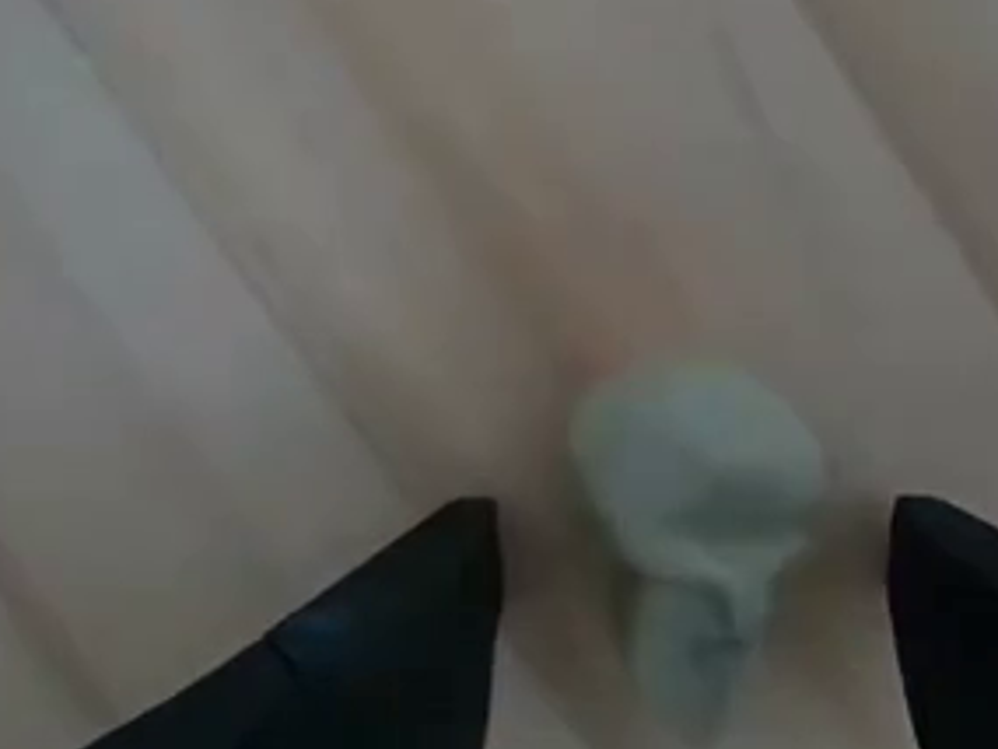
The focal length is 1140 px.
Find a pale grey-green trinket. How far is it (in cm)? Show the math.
Location: (695, 505)
Opposite edges: (627, 569), (819, 515)
Apparent size = sqrt((819 - 627)^2 + (569 - 515)^2) = 199 px
Actual size: about 1.9 cm
Distance from the camera = focal length * actual size / apparent size = 1140 * 1.9 / 199 = 10.9 cm
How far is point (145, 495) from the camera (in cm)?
10.8
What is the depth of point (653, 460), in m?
0.109
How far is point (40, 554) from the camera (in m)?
0.108
